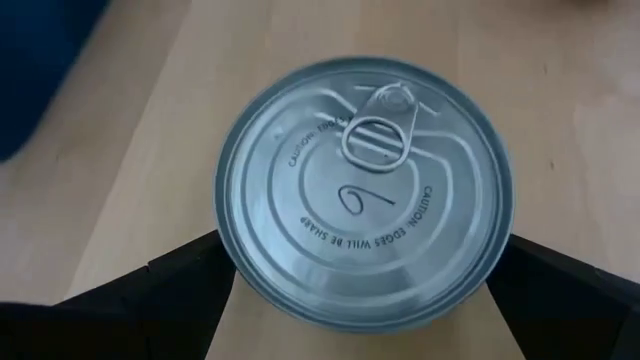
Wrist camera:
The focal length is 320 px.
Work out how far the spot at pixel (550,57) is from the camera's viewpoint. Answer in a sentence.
By my estimate, the spot at pixel (550,57) is 148 mm from the camera.
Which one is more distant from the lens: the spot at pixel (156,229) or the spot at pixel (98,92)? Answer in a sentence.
Of the spot at pixel (156,229) and the spot at pixel (98,92), the one farther from the camera is the spot at pixel (98,92).
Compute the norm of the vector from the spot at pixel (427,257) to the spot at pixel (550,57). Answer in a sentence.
The spot at pixel (550,57) lies at a distance from the spot at pixel (427,257) of about 129 mm.
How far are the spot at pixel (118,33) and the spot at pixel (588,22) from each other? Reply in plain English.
Straight-line distance, the spot at pixel (118,33) to the spot at pixel (588,22): 237 mm.
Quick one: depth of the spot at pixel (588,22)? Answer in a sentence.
By my estimate, the spot at pixel (588,22) is 154 mm from the camera.
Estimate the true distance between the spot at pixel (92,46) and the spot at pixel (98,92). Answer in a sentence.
As the crow flies, the spot at pixel (92,46) to the spot at pixel (98,92) is 32 mm.
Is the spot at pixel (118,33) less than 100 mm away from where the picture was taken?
no
